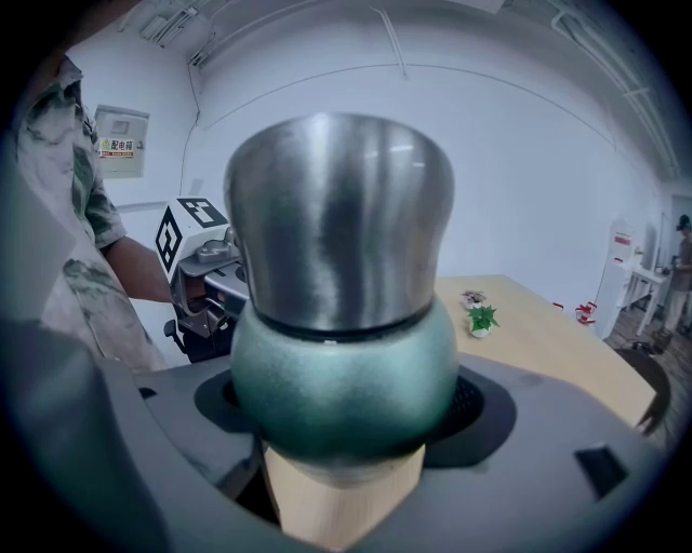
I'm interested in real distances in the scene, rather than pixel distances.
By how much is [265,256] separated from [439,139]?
112.1 centimetres

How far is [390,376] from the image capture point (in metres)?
0.056

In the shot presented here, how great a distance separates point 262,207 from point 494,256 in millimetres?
1217

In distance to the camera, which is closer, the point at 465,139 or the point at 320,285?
the point at 320,285

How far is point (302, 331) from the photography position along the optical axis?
60 millimetres

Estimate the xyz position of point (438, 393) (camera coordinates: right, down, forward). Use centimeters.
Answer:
(4.1, 5.5, 5.9)

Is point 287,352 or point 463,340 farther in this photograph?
point 463,340

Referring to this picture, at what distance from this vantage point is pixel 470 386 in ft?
0.198

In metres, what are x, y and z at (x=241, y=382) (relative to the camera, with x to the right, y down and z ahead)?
(-0.049, 0.050, 0.059)

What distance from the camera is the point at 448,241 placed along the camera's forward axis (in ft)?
2.782

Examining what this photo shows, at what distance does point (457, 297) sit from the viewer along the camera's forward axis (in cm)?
65.4

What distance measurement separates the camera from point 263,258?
0.201ft

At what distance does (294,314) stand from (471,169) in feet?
3.757

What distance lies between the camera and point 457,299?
0.640 metres

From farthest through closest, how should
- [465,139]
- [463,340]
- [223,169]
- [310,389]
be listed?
[223,169] > [465,139] > [463,340] > [310,389]

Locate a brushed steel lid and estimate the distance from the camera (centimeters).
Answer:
[338,212], 5.6 centimeters

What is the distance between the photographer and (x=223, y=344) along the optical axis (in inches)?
36.23

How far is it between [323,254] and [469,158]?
1144 mm
